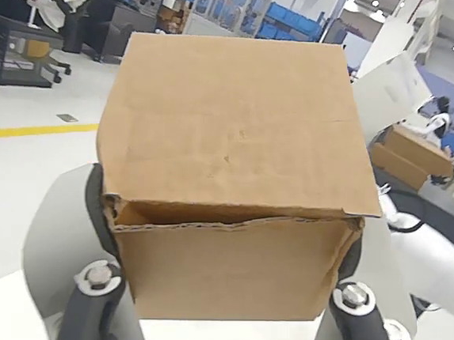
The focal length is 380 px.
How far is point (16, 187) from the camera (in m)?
1.850
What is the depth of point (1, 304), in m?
0.517
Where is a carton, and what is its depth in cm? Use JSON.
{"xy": [235, 162], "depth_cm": 10.4}
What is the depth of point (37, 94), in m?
2.906
